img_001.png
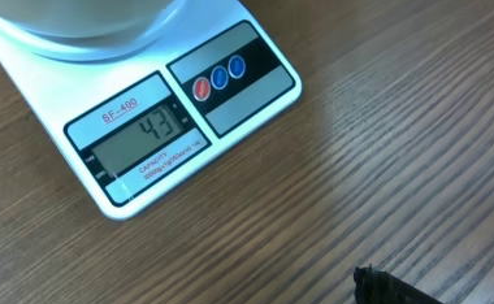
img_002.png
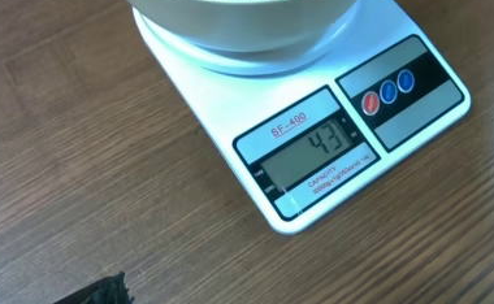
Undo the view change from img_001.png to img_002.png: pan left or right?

right

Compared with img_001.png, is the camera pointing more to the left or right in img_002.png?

left

